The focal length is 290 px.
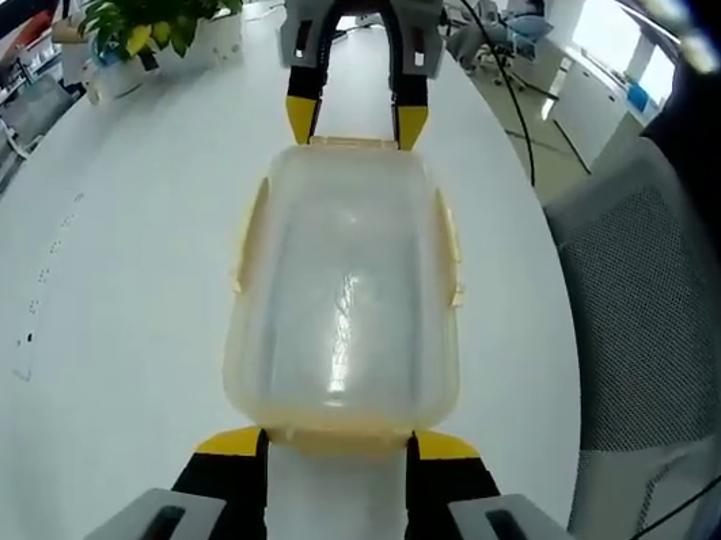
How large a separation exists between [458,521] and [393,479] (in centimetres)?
13.2

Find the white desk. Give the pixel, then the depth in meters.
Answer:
(113, 301), 0.191 meters

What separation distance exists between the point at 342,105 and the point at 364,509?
426 mm

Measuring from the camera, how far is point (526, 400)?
0.183 meters

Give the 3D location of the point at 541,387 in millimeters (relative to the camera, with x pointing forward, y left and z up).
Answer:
(189, -151, -91)

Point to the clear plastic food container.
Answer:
[344,295]

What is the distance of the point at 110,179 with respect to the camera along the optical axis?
10.46 inches

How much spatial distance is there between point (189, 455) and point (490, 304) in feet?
0.852

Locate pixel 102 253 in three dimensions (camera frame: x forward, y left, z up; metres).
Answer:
(0.213, 0.271, 0.027)

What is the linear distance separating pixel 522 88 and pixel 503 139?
11.838 feet

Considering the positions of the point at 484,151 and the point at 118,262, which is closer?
the point at 118,262

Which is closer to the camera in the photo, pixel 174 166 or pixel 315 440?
pixel 315 440

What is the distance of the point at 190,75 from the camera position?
41.5cm

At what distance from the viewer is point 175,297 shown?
0.199 m

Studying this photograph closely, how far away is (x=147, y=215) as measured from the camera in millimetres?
237

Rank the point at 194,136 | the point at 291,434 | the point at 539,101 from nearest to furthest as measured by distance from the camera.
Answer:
the point at 291,434, the point at 194,136, the point at 539,101

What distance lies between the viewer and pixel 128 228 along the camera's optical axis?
0.751 feet

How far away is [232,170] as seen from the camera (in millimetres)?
268

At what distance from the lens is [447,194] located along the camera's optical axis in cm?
27.1
